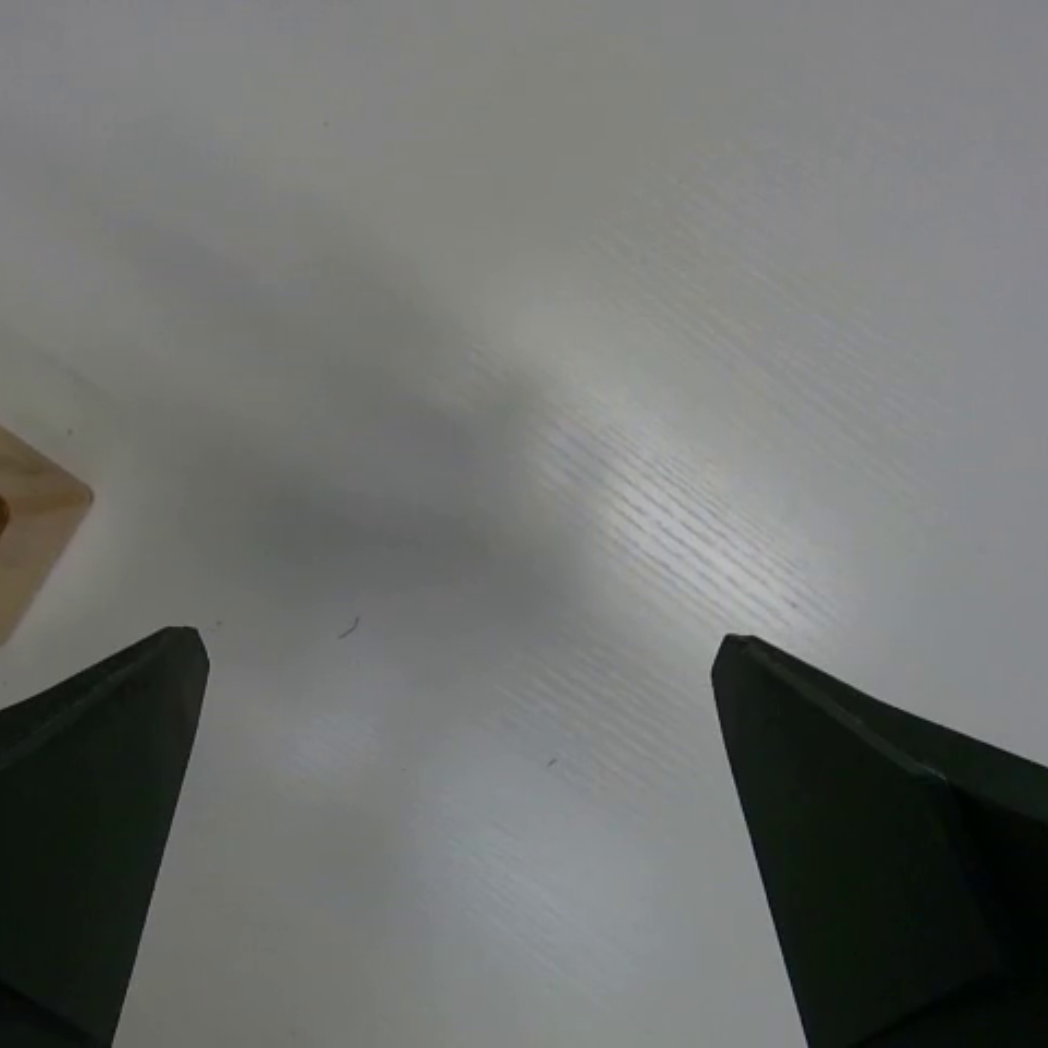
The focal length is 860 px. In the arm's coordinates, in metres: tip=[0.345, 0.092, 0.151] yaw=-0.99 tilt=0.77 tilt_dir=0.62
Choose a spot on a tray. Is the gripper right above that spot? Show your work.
Tray: pixel (16, 514)
Spot straight below the gripper: (474, 555)
Error right in the image ≈ -0.154 m
Error up in the image ≈ 0.017 m
Image right, in the arm's axes = (cos(yaw), sin(yaw)) = (cos(-0.99), sin(-0.99)) = (0.549, -0.836)
Image up, in the arm's axes = (-sin(yaw), cos(yaw)) = (0.836, 0.549)
Move = error right · image right + error up · image up = -0.154 · (0.549, -0.836) + 0.017 · (0.836, 0.549) = (-0.070, 0.138) m
Target = tip + move = (0.345, 0.092) + (-0.070, 0.138) = (0.275, 0.230) m
Length of the move = √((-0.070)² + 0.138²) = 0.155 m
Lined up (within 0.02 m)? 0.155 ≥ 0.02, so no
